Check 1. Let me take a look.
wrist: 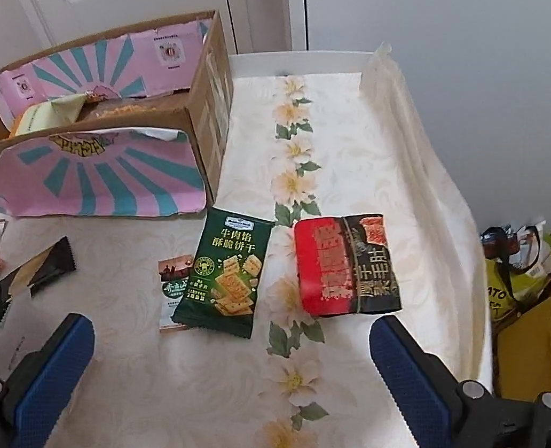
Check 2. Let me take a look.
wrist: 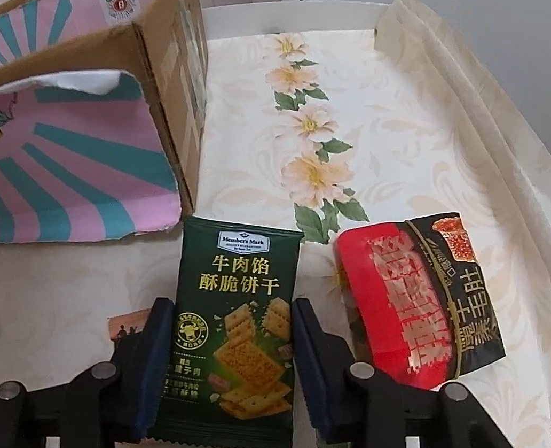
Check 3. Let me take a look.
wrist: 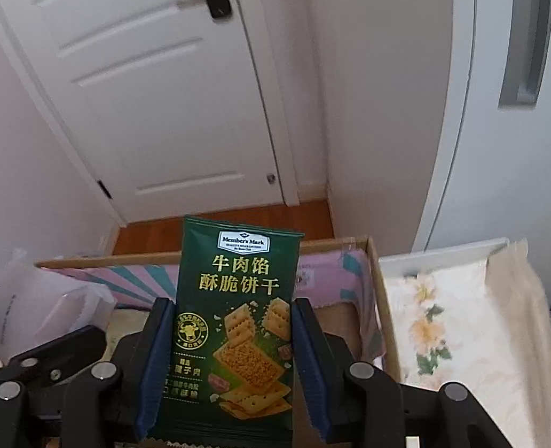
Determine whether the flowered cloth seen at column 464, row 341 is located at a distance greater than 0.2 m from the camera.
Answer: Yes.
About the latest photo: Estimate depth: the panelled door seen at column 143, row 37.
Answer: 0.824 m.
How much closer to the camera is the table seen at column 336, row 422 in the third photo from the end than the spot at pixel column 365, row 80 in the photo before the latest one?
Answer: 0.054 m.
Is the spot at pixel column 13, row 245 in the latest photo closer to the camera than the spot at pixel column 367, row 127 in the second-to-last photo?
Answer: No.
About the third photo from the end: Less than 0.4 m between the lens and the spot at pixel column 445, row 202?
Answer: Yes.
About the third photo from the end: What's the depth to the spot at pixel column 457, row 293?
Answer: 0.196 m.
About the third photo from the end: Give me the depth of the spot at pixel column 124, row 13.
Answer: 0.937 m.
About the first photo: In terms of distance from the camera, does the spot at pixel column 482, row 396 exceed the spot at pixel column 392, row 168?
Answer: No.
